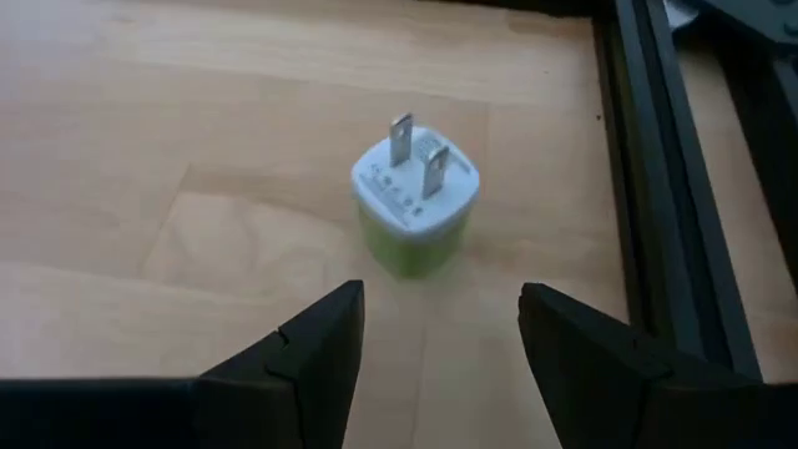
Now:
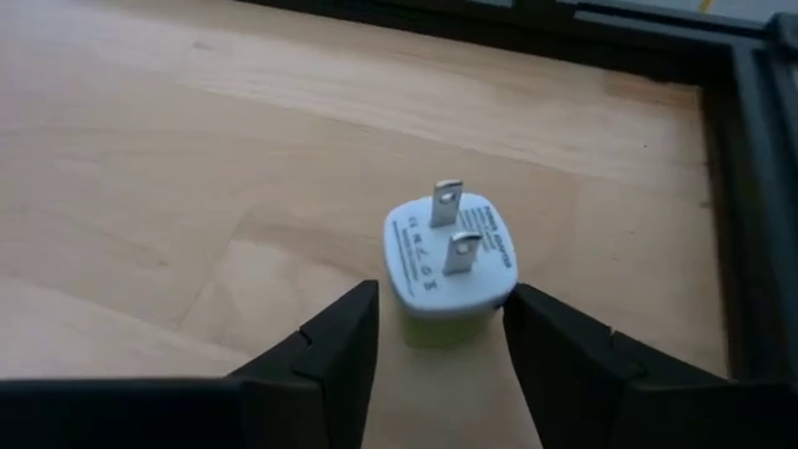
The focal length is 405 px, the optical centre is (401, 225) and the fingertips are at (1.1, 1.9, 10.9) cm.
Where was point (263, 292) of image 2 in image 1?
[216, 236]
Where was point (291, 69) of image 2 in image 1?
[215, 34]
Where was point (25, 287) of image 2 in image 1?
out of view
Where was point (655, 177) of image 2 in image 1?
[557, 98]
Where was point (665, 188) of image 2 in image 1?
[565, 107]
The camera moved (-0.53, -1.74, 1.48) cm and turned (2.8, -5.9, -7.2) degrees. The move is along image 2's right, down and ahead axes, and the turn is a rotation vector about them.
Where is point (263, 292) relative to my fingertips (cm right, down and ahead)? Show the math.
Same point in image 1: (216, 236)
Lens distortion: small
With the camera's turn undone = (216, 236) rotated by (-2.8, 5.9, 7.2) degrees = (263, 235)
Disparity in y = 235 - 292 = -57 px
Pixels from centre = 235 - 225 = 10 px
Depth = (focal length × move down - pixels from centre × move ahead) / disparity = (405 × (-1.74) - 10 × 1.48) / (-57) = (-704.7 - 14.8) / (-57) = -719.5 / (-57) = 12.6 cm
Right of the camera = (x - centre x) × depth / focal length = (263 - 401) × 12.6 / 405 = -4.3 cm
Down from the camera = (y - centre y) × depth / focal length = (292 - 225) × 12.6 / 405 = 2.1 cm
From the fingertips = (right, down, depth) - fingertips = (-4.3, 2.1, 12.6) - (1.1, 1.9, 10.9) = (-5.4, 0.2, 1.7) cm
Between the fingers? no
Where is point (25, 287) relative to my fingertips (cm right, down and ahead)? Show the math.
Same point in image 1: out of view, so can't triangulate
Estimated depth ≈ 12.6 cm
Right of the camera ≈ -11.9 cm
Down from the camera ≈ 2.0 cm
From the fingertips = (right, down, depth) - fingertips = (-11.9, 2.0, 12.6) - (1.1, 1.9, 10.9) = (-13.0, 0.1, 1.7) cm
Between the fingers? no
